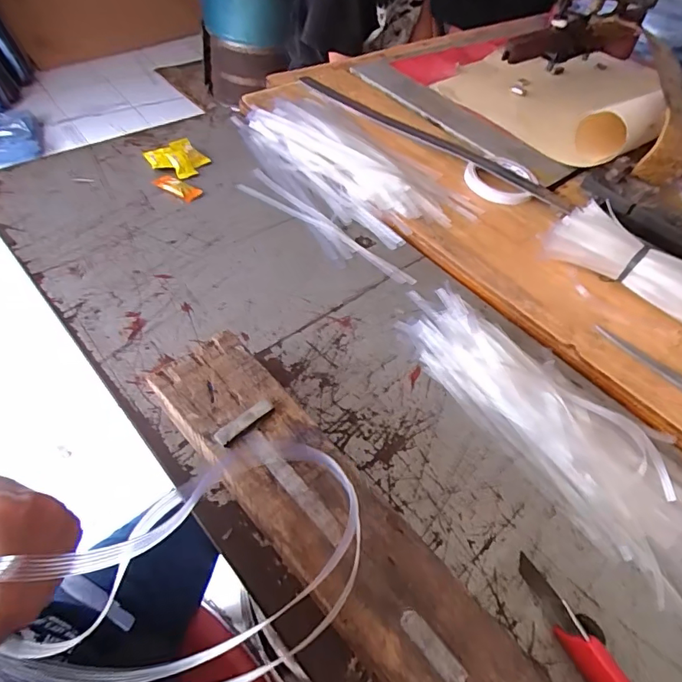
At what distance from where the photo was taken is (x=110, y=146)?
23.22 inches

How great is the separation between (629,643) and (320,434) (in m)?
0.252

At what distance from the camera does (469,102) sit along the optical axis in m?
0.783

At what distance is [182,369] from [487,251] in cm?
36.8

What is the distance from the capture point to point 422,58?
2.778 feet

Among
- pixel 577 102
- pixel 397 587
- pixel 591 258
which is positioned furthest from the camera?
pixel 577 102

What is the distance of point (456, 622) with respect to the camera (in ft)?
0.884

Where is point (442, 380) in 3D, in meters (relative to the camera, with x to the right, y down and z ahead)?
(0.093, 0.036, 0.428)

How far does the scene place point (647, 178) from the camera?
62.7 centimetres

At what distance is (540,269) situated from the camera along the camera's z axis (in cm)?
52.6

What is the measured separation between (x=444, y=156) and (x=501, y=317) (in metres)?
0.277

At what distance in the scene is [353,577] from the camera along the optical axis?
274mm

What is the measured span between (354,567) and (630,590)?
0.696 feet

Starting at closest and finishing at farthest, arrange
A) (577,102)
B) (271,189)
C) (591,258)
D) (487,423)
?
(487,423) → (591,258) → (271,189) → (577,102)

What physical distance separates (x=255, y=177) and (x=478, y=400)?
1.248ft

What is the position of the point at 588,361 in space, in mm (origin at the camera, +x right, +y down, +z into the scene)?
(242, 20, 457)

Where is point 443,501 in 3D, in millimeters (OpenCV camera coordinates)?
(79, 124, 360)

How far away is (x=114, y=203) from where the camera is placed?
518 millimetres

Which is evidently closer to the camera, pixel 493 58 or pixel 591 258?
pixel 591 258

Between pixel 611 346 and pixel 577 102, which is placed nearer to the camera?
pixel 611 346

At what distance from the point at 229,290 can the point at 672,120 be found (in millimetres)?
587

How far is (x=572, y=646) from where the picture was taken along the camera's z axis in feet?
0.983

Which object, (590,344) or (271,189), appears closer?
(590,344)
